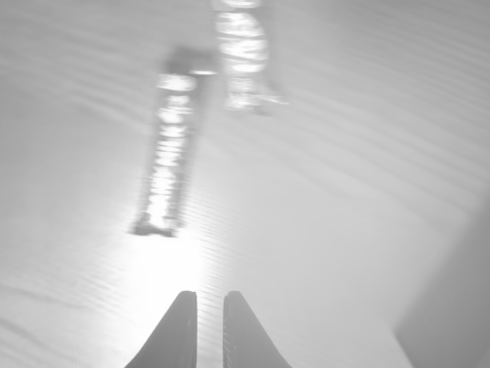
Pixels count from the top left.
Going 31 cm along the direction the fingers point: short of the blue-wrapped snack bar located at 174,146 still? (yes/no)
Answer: no
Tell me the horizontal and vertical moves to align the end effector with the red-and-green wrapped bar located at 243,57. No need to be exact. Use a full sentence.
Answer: The lateral and vertical move bringing the gripper in line with the red-and-green wrapped bar located at 243,57 is 3 cm to the right and 5 cm up.
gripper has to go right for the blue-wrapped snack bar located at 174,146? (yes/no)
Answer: no
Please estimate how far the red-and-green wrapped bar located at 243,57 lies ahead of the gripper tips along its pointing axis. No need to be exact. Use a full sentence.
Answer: The along-axis distance from the fingertips to the red-and-green wrapped bar located at 243,57 works out to 19 cm.
